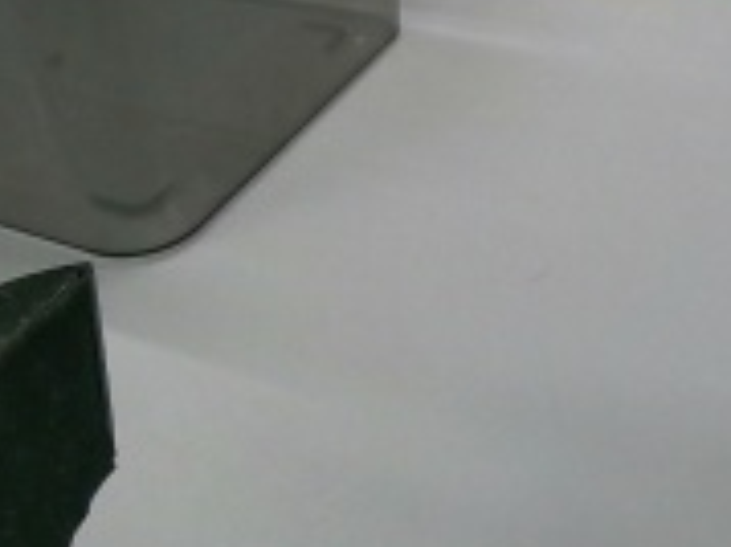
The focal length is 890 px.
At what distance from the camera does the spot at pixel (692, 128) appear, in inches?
It's 10.8 inches away.
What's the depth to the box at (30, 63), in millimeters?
Its depth is about 205 millimeters.
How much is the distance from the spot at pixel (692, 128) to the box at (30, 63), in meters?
~0.192 meters
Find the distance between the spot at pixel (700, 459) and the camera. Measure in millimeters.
Somewhere near 179 millimeters.
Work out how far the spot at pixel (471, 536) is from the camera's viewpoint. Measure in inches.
Close to 6.7 inches.
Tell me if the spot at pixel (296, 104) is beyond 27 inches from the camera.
No
